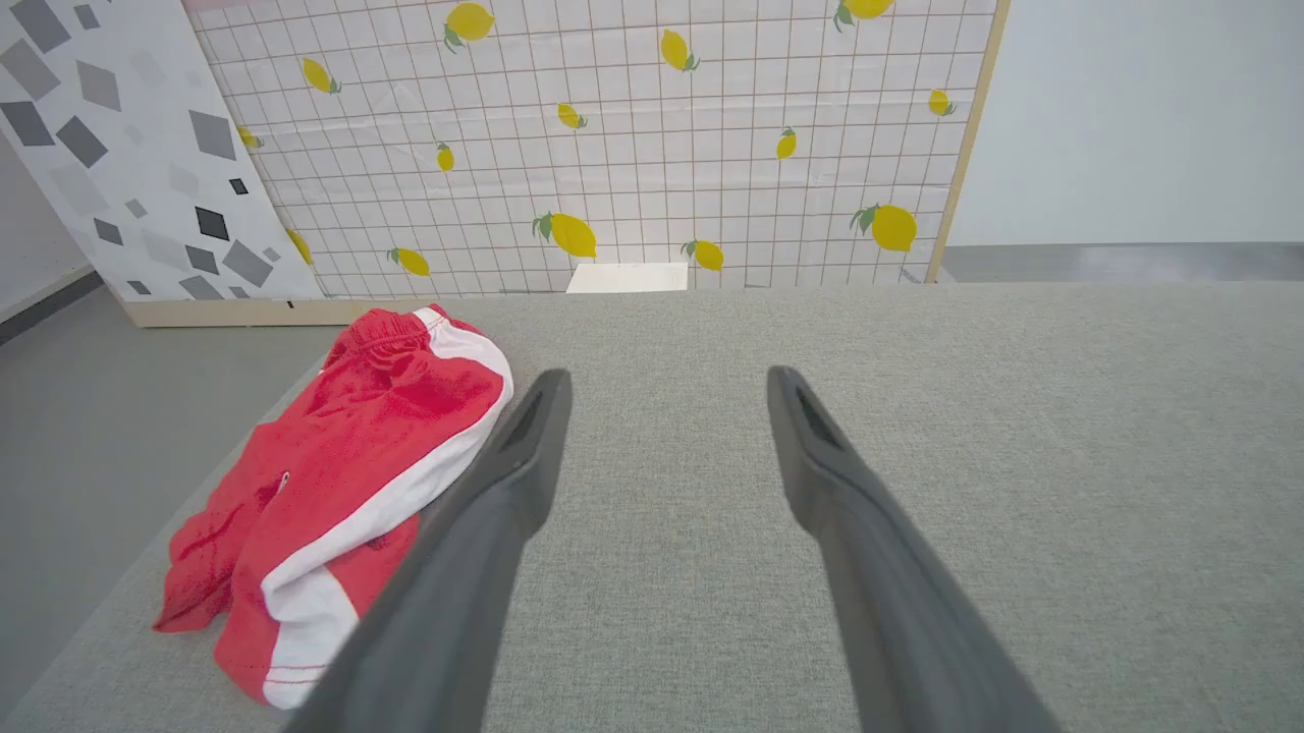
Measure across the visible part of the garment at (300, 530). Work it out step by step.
Actual size ≈ 20.9 cm
Opposite edges: (215, 651), (449, 319)
Apparent size = √((449 - 215)² + (651 - 319)²) = 406 px
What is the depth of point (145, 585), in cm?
25.3
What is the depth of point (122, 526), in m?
0.725
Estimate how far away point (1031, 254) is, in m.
1.075
